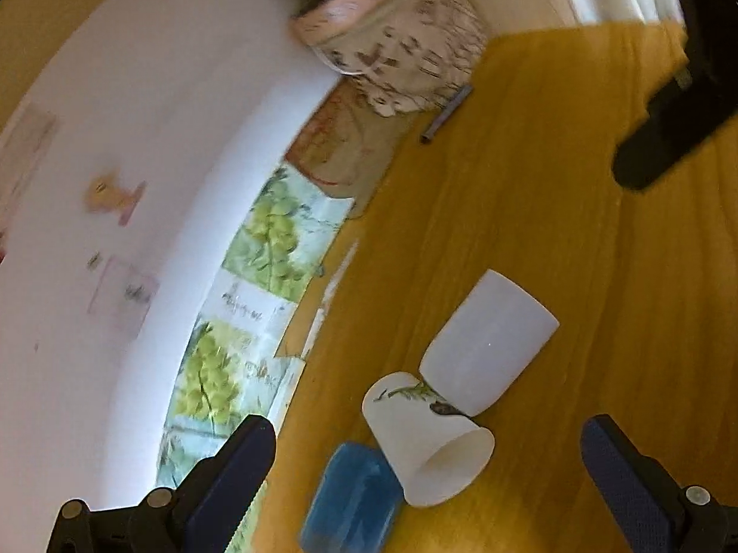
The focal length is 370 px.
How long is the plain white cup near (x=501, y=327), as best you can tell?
Around 8.7 centimeters

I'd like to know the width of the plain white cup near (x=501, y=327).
Around 6.2 centimeters

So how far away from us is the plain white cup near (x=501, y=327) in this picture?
Around 23.4 centimeters

